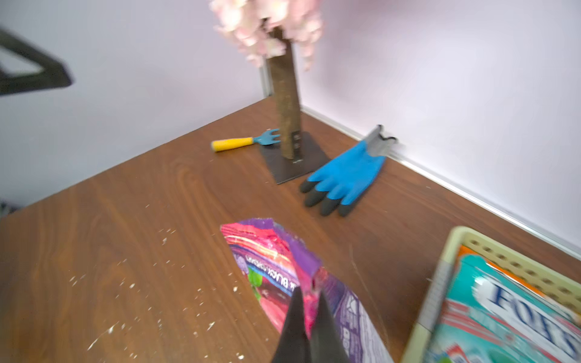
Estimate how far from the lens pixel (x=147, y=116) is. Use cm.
56.0 cm
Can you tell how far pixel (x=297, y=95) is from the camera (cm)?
40.1 cm
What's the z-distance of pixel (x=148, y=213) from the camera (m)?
0.433 m
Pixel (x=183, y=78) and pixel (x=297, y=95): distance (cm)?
38.9 cm
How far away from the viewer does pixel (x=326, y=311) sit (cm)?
7.3 cm
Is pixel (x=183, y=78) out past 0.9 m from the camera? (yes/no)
no
